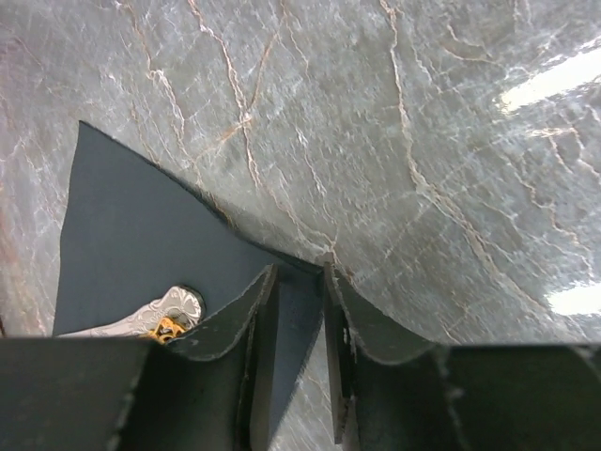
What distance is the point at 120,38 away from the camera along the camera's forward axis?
0.667ft

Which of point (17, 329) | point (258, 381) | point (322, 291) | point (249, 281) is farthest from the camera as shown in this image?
point (17, 329)

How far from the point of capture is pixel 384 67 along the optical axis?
0.429 feet

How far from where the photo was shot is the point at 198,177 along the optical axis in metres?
0.185

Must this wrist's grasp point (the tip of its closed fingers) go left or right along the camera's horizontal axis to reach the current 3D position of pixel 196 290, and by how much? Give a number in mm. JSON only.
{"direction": "left", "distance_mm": 57}

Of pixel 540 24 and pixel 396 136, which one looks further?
pixel 396 136

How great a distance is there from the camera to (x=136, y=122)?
20.5 cm

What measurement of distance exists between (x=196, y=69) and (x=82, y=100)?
4.06 inches

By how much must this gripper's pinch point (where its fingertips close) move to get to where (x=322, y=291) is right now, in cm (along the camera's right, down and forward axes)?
(0.9, 0.8, 0.5)

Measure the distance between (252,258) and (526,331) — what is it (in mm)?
113

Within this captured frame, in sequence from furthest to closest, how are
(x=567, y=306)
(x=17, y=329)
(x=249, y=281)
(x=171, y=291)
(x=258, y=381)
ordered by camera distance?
(x=17, y=329)
(x=171, y=291)
(x=249, y=281)
(x=567, y=306)
(x=258, y=381)

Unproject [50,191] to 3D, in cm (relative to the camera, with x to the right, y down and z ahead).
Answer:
(-18.7, -2.6, 26.7)

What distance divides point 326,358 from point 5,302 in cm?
33.7

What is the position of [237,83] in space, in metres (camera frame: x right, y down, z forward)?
(-0.031, -0.065, 0.165)

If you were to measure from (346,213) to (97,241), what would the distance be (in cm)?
18.1

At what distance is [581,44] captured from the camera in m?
0.102

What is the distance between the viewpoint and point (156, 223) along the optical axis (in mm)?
206

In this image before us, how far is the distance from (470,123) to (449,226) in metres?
0.035

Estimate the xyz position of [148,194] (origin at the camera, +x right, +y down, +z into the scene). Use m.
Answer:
(-0.088, -0.018, 0.206)

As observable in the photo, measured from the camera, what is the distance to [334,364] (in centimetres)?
11.7

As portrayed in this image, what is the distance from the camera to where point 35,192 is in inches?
10.99

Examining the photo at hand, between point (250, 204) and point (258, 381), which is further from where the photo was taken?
point (250, 204)

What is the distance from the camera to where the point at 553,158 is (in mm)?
109

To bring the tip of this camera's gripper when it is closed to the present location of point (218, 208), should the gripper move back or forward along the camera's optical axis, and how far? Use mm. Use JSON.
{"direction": "forward", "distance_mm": 32}

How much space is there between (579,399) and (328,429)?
0.154 metres

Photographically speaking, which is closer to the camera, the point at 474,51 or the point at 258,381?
the point at 258,381

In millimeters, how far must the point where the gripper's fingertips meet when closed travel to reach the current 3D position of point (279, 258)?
19
